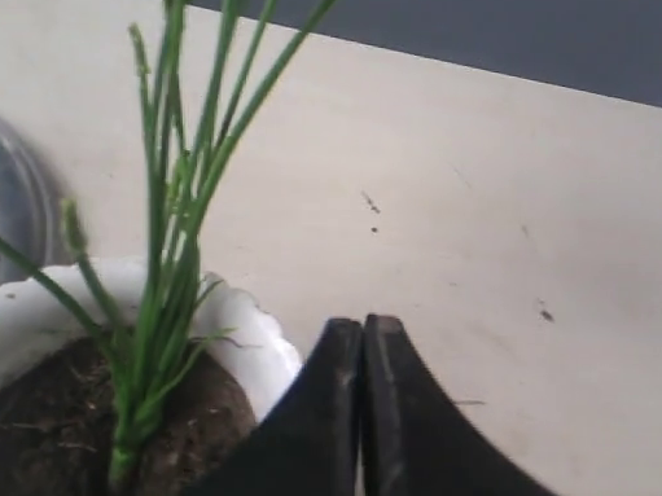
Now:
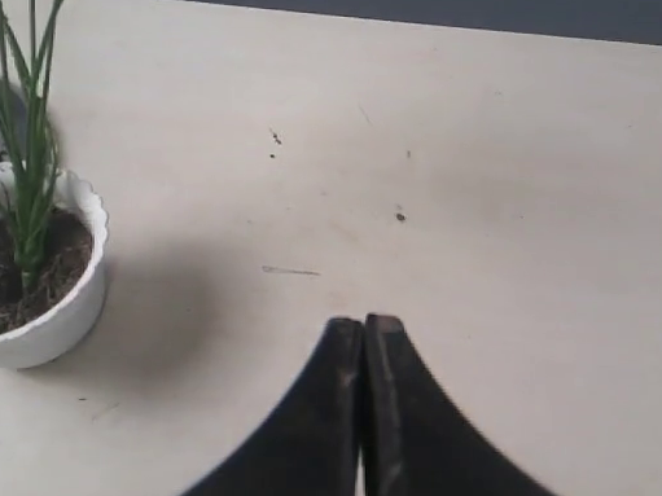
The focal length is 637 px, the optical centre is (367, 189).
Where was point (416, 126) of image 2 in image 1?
[522, 196]
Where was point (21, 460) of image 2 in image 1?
out of view
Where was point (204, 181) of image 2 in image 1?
[293, 264]
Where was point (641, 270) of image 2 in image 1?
out of view
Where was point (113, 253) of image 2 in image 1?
hidden
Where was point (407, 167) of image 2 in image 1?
[533, 251]
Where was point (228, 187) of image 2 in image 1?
[329, 273]
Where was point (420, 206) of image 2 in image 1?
[564, 304]
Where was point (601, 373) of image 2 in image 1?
out of view
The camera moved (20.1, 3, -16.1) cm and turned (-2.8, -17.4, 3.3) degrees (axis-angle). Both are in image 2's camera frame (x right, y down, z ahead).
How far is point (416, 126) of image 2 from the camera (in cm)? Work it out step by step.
Same point in image 1: (522, 196)
Lens distortion: small
With the camera's turn undone = (522, 196) rotated by (2.8, 17.4, -3.3) degrees = (750, 147)
Disparity in x = 750 − 416 = 334 px
Pixels from centre = 750 − 367 = 383 px
Depth = (focal length × move right − pixels from centre × move ahead) ÷ disparity = (637 × 20.1 − 383 × (-16.1)) ÷ 334 = (12803.7 − (-6166.3)) ÷ 334 = 18970 ÷ 334 = 56.8 cm
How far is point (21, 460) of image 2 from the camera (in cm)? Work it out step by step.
Same point in image 1: out of view, so can't triangulate
Estimated depth ≈ 37.9 cm
